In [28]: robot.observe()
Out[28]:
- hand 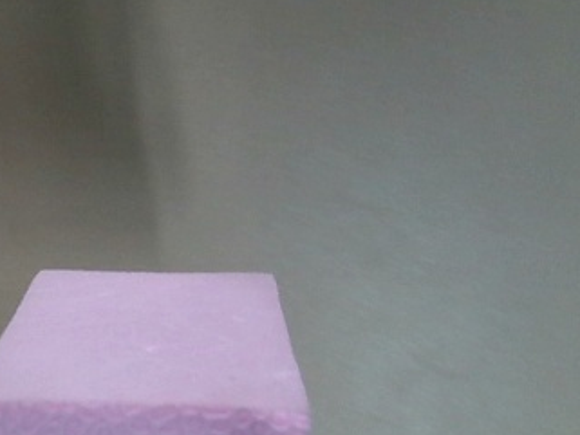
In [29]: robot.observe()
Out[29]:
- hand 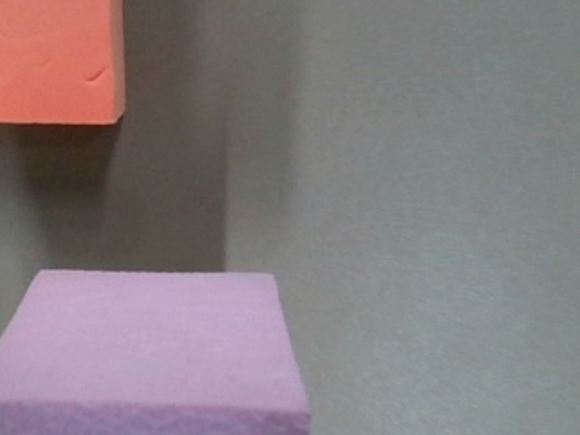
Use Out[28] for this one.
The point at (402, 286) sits 33.6 cm from the camera.
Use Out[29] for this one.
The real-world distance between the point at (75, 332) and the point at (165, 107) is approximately 11.2 cm.
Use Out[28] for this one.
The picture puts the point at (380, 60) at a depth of 31.9 cm.
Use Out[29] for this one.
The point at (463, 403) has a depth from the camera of 25.5 cm.
